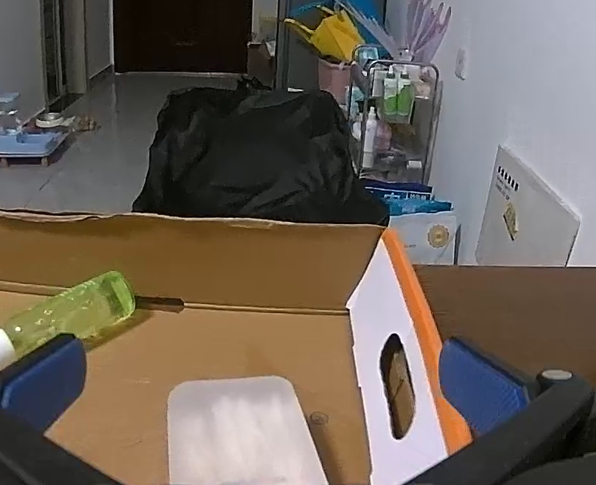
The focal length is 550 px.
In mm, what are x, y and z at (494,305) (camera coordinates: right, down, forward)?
(151, 50, 399)

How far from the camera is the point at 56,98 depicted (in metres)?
3.288

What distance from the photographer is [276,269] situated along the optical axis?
0.358m

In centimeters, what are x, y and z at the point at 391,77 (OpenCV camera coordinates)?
(29.6, -51.2, 163.6)

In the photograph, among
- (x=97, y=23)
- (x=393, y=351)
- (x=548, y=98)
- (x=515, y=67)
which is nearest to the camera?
(x=393, y=351)

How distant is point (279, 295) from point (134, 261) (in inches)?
3.93

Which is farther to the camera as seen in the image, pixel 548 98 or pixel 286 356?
pixel 548 98

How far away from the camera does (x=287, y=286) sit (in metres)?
0.364

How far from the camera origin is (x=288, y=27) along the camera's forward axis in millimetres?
2560

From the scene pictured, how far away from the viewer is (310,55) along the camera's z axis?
8.581ft

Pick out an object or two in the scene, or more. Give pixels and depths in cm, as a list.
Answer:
- brown wooden table (542, 313): 39.3 cm
- green spray bottle (66, 313): 31.1 cm
- translucent white case (241, 430): 23.1 cm

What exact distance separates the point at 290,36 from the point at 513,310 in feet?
8.251

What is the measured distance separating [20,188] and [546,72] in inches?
84.93

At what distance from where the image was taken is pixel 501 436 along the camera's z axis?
73mm

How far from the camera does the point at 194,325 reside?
35.3cm

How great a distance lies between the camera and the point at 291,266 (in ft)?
1.172

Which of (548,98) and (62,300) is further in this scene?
(548,98)

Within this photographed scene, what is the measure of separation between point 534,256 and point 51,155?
7.775ft
